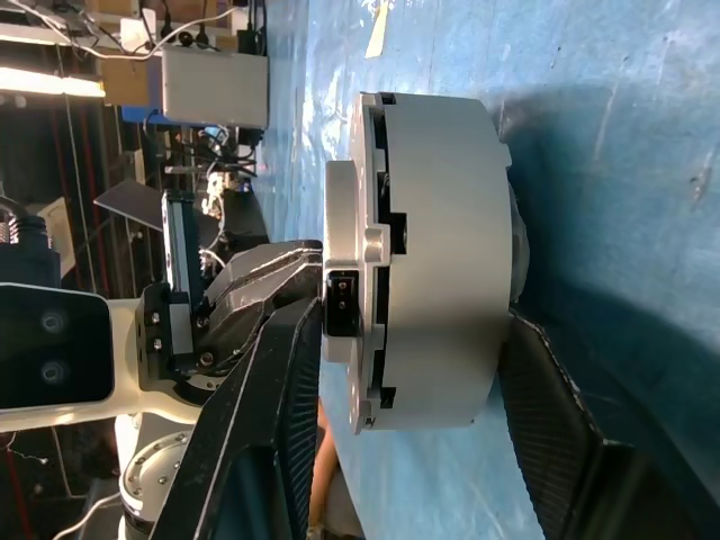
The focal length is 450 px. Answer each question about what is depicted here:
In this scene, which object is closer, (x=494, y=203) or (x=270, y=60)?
(x=494, y=203)

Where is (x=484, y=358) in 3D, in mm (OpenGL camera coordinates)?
(27, -18, -93)

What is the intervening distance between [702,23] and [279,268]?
0.325 feet

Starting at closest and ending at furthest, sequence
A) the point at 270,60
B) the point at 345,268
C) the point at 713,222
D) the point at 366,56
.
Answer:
the point at 713,222, the point at 345,268, the point at 366,56, the point at 270,60

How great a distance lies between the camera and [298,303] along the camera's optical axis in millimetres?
98

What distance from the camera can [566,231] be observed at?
0.102 metres

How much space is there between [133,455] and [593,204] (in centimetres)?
27.3

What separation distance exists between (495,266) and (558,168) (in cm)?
3.6

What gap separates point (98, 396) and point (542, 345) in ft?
0.499

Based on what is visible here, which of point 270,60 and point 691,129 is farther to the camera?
point 270,60

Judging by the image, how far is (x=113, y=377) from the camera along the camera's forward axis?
16.3cm

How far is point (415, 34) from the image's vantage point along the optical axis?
7.35 inches

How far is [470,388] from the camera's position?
97 millimetres

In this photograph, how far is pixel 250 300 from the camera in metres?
0.130

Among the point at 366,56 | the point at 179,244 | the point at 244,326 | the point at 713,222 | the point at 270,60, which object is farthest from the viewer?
the point at 270,60

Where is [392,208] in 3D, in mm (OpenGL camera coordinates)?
(8, 12, -88)

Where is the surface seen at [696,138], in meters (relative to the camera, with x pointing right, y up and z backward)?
(0.059, 0.023, -0.075)

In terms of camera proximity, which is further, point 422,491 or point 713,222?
point 422,491

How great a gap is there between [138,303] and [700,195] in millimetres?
175

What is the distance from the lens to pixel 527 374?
8.0 cm

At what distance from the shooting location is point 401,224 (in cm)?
9.0

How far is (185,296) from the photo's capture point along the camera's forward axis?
16.1cm

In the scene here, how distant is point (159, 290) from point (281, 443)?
4.60 inches
